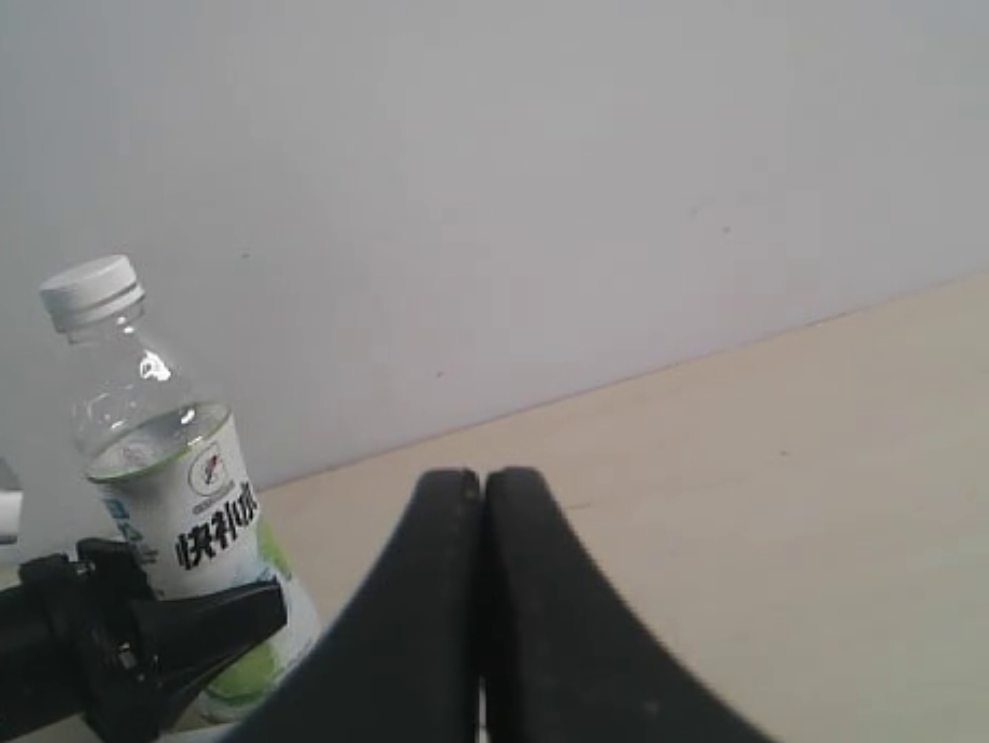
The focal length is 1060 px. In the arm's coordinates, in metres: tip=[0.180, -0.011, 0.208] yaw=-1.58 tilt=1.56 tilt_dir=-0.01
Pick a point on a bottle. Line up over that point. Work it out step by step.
Bottle: at (175, 500)
Where the gripper would land: below the image
Error right in the image: about -0.183 m
Error up in the image: about 0.297 m
Image right, in the arm's axes = (cos(yaw), sin(yaw)) = (cos(-1.58), sin(-1.58)) = (-0.009, -1.000)
Image up, in the arm's axes = (-sin(yaw), cos(yaw)) = (1.000, -0.009)
Move = error right * image right + error up * image up = -0.183 * (-0.009, -1.000) + 0.297 * (1.000, -0.009) = (0.299, 0.180) m
Target = tip + move = (0.180, -0.011) + (0.299, 0.180) = (0.479, 0.169) m
Distance to move = sqrt(0.299^2 + 0.180^2) = 0.349 m
Lined up before moving (within 0.02 m)? 0.349 >= 0.02, so no
